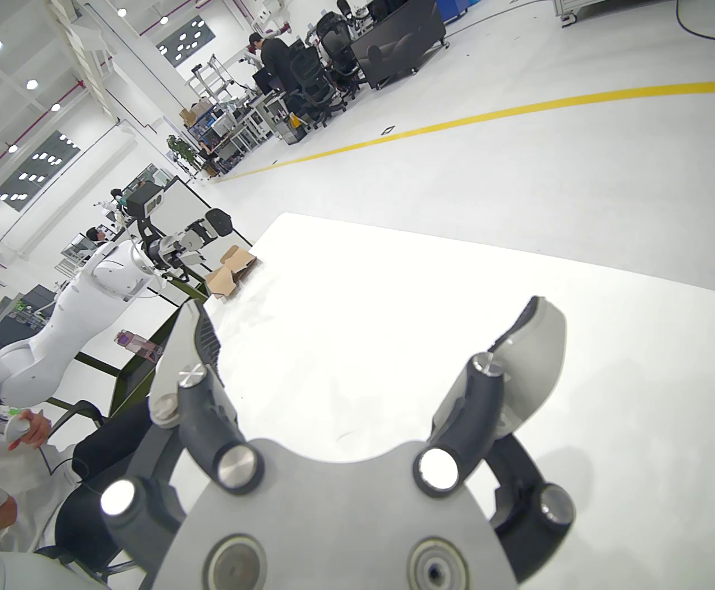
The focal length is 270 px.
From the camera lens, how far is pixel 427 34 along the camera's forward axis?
104.38 inches

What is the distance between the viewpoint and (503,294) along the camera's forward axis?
0.292 meters

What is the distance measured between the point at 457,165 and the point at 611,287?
5.177 ft

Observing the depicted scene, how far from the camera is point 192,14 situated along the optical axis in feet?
16.308

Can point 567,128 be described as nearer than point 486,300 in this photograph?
No

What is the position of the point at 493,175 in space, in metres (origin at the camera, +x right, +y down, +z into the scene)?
(0.751, -0.538, 1.353)

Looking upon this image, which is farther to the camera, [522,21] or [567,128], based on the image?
[522,21]

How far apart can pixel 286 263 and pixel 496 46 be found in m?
3.269

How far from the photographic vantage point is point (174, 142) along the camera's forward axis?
5.079 m

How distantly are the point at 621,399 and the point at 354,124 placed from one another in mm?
3578

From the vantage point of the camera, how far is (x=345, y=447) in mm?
296

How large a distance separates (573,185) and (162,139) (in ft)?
23.165

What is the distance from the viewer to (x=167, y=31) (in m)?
4.849

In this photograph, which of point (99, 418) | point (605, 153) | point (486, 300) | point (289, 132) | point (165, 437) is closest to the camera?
point (165, 437)

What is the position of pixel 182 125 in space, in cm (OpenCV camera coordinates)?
(-325.1, -298.7, 504.0)

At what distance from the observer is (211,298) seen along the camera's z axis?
0.776m

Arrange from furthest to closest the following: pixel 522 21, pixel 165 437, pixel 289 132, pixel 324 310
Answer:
pixel 289 132, pixel 522 21, pixel 324 310, pixel 165 437

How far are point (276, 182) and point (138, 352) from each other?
9.579ft

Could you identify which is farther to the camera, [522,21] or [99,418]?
[522,21]

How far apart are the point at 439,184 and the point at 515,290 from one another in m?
1.450

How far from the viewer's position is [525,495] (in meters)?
0.064

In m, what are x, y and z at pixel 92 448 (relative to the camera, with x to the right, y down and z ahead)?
(-0.705, 0.468, 0.663)

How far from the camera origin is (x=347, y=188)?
2256 mm
